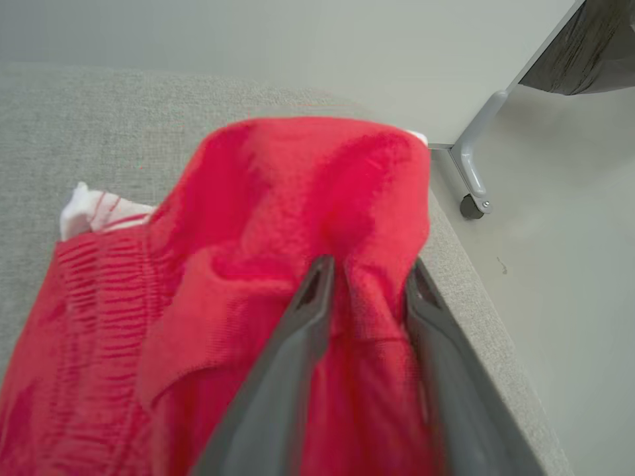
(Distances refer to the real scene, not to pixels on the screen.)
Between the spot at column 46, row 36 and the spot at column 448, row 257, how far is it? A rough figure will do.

547 millimetres

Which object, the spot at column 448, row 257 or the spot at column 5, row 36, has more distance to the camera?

the spot at column 5, row 36

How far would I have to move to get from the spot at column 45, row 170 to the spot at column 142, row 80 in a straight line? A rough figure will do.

94 millimetres

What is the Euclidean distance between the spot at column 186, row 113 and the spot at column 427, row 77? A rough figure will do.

548 millimetres

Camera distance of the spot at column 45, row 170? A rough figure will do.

172 millimetres

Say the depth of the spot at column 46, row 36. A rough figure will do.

427 millimetres

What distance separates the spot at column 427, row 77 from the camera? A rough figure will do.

615 millimetres

